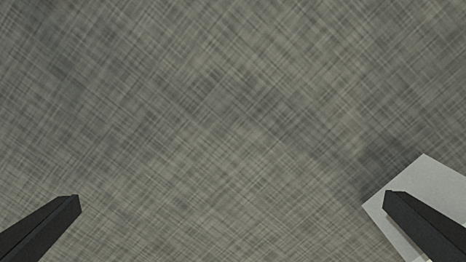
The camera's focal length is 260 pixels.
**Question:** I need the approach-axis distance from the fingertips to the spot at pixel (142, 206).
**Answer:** 2.2 cm from the fingertips.

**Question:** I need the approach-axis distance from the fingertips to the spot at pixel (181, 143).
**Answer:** 2.2 cm from the fingertips.

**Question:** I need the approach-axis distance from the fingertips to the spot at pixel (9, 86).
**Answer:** 2.4 cm from the fingertips.

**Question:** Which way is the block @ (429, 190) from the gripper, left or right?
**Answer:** For the block @ (429, 190), it's right.

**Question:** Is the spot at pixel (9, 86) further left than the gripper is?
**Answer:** Yes

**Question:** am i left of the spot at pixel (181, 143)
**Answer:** No

